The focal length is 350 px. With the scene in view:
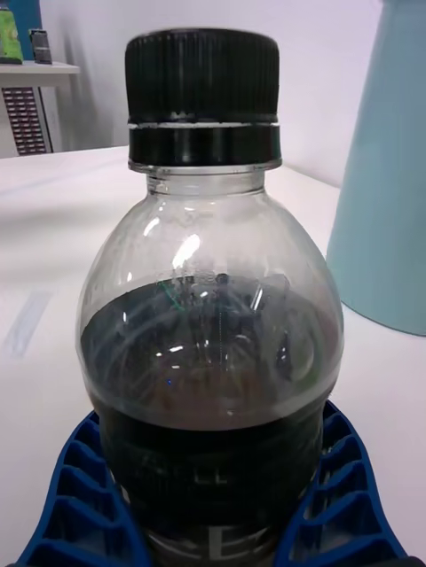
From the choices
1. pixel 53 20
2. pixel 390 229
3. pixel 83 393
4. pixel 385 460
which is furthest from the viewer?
pixel 53 20

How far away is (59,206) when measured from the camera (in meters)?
0.473

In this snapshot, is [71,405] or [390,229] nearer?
[71,405]

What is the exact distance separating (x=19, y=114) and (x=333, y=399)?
122.78 inches

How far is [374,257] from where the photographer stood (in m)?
0.271

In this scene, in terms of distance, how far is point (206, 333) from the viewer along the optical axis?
0.255 feet

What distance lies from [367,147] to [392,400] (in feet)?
0.584

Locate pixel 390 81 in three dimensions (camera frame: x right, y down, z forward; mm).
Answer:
(117, -132, 222)

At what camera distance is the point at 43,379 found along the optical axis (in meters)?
0.230

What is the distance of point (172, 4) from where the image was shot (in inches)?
32.94

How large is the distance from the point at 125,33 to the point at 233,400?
1357 mm

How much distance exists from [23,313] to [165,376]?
0.251 m

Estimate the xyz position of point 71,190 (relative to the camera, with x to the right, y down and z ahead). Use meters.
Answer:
(-0.208, -0.144, 0.523)

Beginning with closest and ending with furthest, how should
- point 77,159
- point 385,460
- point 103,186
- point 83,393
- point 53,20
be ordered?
point 385,460 → point 83,393 → point 103,186 → point 77,159 → point 53,20

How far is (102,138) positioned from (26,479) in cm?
172.6

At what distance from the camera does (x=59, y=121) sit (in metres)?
2.357

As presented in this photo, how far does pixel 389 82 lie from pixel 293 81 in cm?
43.6

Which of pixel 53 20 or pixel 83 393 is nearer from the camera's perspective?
pixel 83 393

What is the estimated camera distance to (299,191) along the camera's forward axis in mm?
555

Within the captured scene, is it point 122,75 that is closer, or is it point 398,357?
point 398,357

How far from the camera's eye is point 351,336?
0.903 feet

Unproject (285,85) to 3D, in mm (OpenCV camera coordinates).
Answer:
(136, -360, 618)

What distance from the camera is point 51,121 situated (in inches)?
102.51
